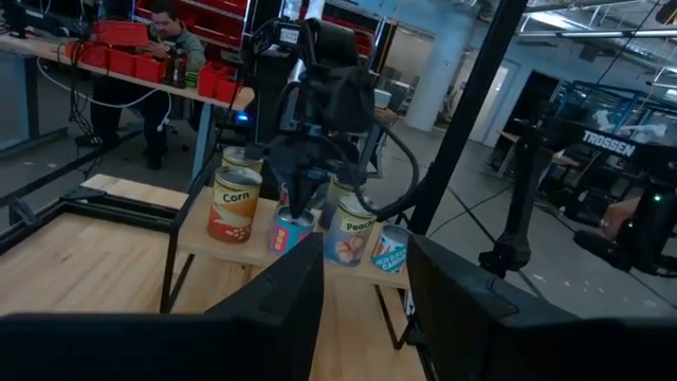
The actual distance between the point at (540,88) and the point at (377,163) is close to 10.9 ft.
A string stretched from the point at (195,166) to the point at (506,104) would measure 14.1 ft.
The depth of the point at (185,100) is 8.7 ft.
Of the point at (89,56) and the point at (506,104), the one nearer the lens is the point at (89,56).
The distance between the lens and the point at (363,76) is 1.3 ft.
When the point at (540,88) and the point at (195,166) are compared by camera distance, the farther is the point at (540,88).
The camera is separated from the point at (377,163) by 9.5 ft.
